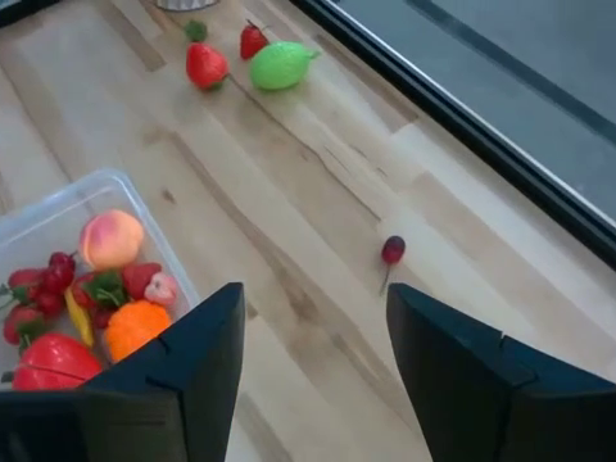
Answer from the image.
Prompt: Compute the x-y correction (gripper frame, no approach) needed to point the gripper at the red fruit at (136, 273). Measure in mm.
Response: To line the gripper up with the red fruit at (136, 273) in its own frame, it should move 137 mm to the left and 101 mm down.

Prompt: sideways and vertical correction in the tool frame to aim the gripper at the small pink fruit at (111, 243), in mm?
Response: It's 159 mm to the left and 78 mm down.

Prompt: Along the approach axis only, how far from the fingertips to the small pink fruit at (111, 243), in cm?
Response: Something like 22.8 cm.

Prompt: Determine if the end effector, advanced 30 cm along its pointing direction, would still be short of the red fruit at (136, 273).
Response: no

